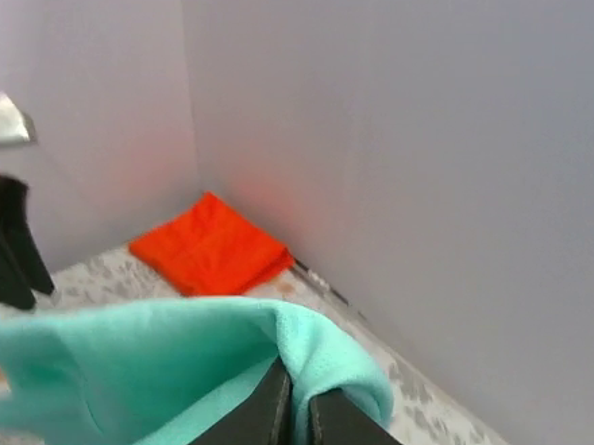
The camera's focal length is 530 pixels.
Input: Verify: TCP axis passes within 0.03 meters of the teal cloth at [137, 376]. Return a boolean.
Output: false
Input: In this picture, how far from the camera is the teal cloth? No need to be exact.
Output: 0.17 meters
